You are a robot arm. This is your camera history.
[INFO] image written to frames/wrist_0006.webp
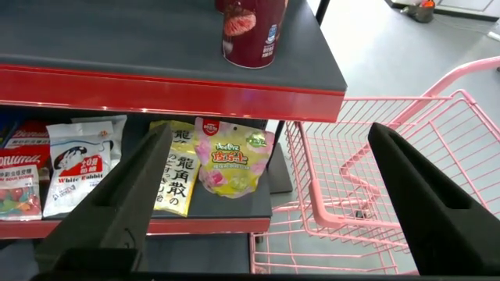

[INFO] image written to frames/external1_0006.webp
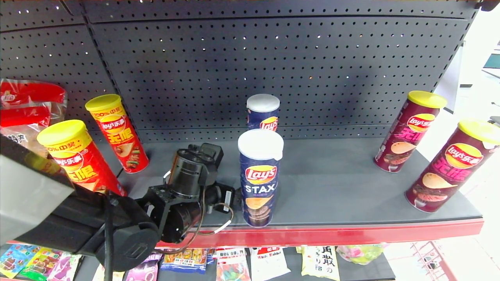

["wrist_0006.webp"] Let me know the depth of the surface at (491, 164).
around 177.6 cm
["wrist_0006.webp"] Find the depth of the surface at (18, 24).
around 28.4 cm
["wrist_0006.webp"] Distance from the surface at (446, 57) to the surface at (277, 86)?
around 337.3 cm
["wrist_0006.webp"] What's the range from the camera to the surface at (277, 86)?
around 29.0 cm
